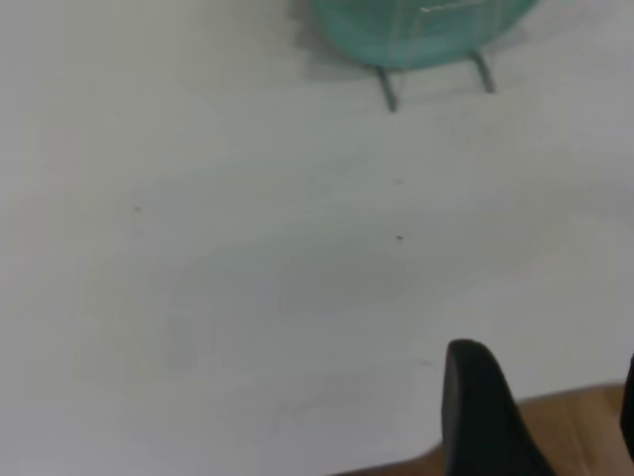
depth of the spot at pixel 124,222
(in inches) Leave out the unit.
19.1
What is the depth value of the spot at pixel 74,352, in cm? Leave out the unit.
44.4
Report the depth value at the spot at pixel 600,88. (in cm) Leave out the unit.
50.2
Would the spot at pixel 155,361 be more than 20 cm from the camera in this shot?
yes
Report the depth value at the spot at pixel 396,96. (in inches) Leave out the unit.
20.3
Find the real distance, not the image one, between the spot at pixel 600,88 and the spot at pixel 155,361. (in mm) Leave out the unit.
412
